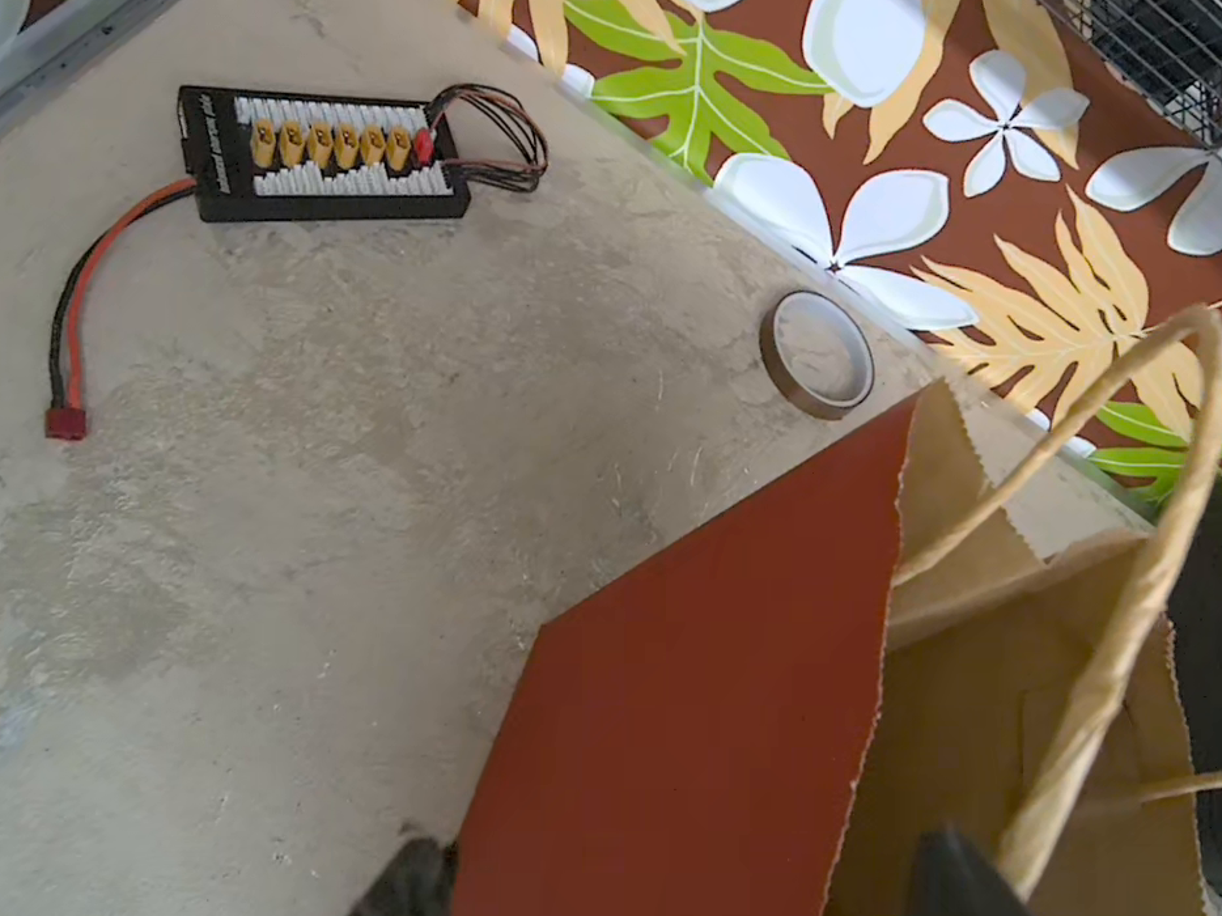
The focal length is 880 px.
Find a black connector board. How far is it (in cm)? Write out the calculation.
Location: (284, 153)
Opposite edges: (183, 153), (455, 153)
Apparent span = 455 - 183 = 272 px
Real span ~ 13.7 cm
Distance = focal length * real span / apparent span = 880 * 13.7 / 272 = 44.3 cm
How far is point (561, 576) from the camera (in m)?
0.451
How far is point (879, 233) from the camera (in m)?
0.662
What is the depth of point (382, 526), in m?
0.417
